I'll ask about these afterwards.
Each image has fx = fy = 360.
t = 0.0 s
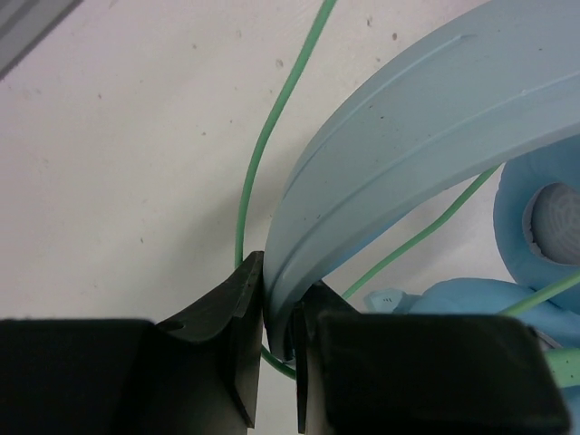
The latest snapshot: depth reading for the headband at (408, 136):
8.5 centimeters
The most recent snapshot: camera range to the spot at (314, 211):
9.9 centimeters
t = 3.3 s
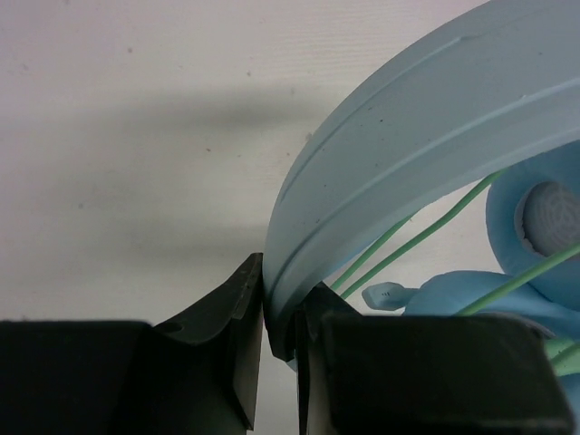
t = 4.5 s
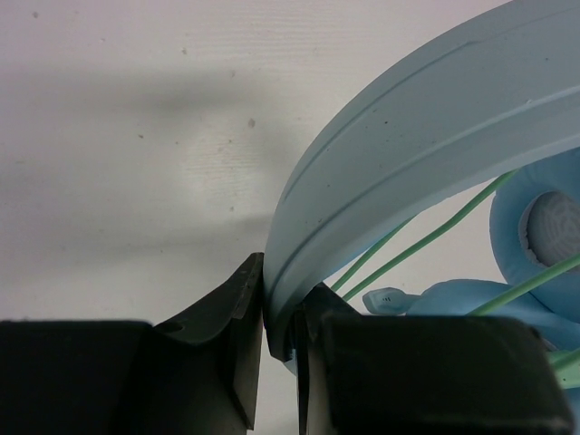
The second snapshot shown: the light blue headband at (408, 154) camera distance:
7.6 centimeters
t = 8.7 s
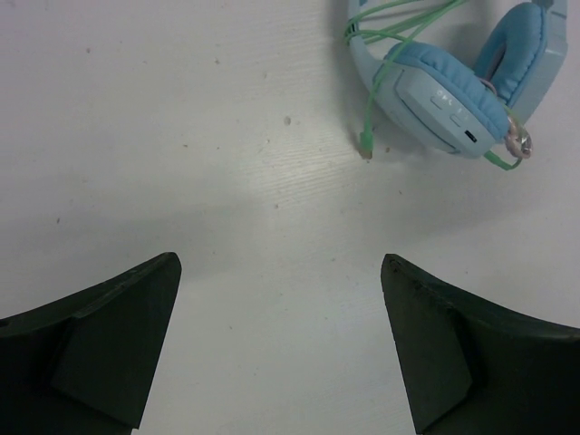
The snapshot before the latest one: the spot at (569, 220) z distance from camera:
14.0 centimeters
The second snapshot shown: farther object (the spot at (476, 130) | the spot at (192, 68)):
The spot at (192, 68)
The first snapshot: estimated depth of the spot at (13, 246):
37.5 centimeters
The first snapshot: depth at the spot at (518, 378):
3.0 centimeters
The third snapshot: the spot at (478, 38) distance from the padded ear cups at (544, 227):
11.2 centimeters
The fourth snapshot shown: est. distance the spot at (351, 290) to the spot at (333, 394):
12.0 centimeters
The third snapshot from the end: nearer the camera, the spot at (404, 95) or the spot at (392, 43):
The spot at (404, 95)
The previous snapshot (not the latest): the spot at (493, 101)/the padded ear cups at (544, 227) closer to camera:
The spot at (493, 101)
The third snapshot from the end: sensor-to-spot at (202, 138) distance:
33.3 centimeters
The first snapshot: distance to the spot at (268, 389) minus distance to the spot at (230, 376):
32.1 centimeters
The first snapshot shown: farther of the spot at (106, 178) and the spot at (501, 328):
The spot at (106, 178)
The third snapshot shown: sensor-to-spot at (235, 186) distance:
33.6 centimeters
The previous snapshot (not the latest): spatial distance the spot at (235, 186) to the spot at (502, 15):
27.5 centimeters
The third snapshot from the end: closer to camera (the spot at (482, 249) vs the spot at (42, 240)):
The spot at (42, 240)
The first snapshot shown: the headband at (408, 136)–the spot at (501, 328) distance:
6.1 centimeters
